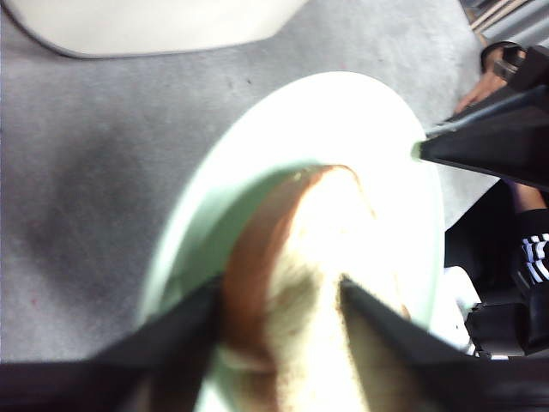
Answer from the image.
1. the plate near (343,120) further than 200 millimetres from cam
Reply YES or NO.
NO
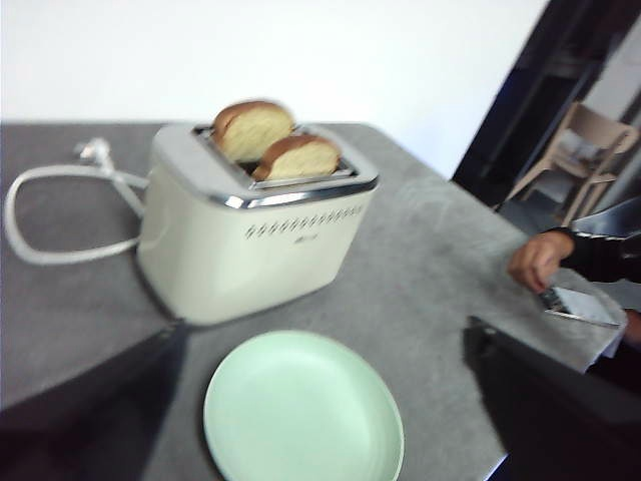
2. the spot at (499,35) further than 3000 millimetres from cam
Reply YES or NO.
NO
